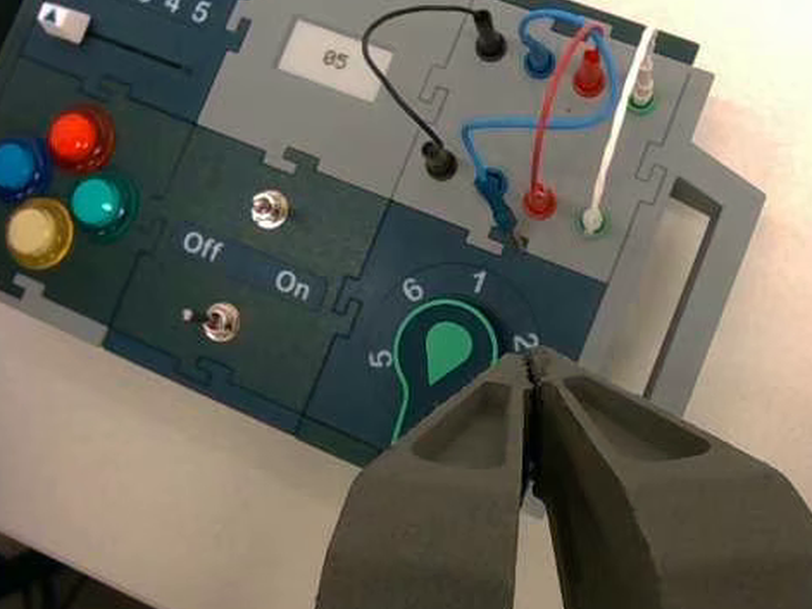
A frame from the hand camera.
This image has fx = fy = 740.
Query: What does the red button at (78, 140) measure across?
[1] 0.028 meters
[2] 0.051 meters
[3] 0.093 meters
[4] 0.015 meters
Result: 1
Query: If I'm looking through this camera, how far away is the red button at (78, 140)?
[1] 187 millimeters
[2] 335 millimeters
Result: 2
